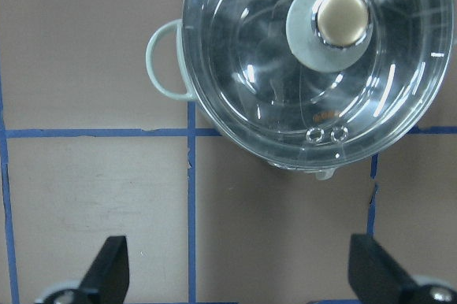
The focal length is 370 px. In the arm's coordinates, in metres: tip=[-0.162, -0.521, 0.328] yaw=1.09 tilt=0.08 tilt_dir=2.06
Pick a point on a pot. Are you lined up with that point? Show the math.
Pot: at (313, 65)
Going straight down, the gripper lands at: (215, 151)
Offset right in the image ~ 0.071 m
Offset up in the image ~ 0.088 m
Image right, in the arm's axes = (cos(yaw), sin(yaw)) = (cos(1.09), sin(1.09)) = (0.462, 0.887)
Image up, in the arm's axes = (-sin(yaw), cos(yaw)) = (-0.887, 0.462)
Move = offset right * image right + offset up * image up = 0.071 * (0.462, 0.887) + 0.088 * (-0.887, 0.462) = (-0.045, 0.104) m
Target = tip + move = (-0.162, -0.521) + (-0.045, 0.104) = (-0.207, -0.417) m
Distance to move = sqrt((-0.045)**2 + 0.104**2) = 0.113 m
Lined up (within 0.02 m)? 0.113 >= 0.02, so no
